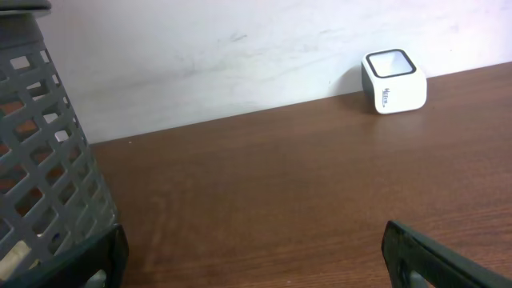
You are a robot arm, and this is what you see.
is the grey plastic basket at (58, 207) more right than the gripper fingers
True or false? False
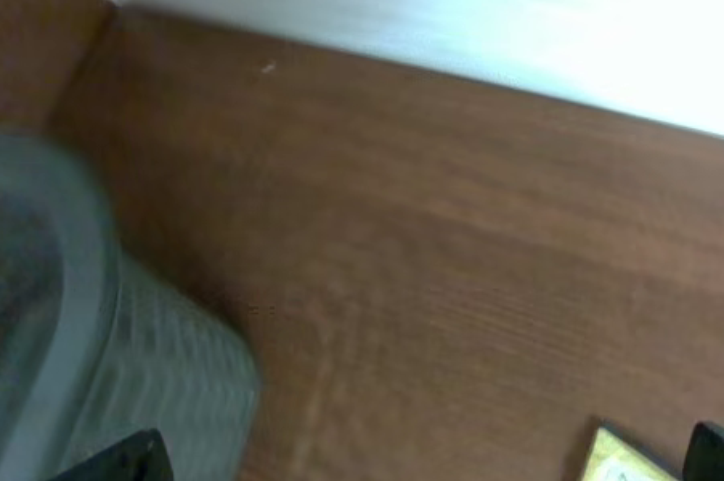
is the grey plastic basket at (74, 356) more right than the gripper fingers
True or false? False
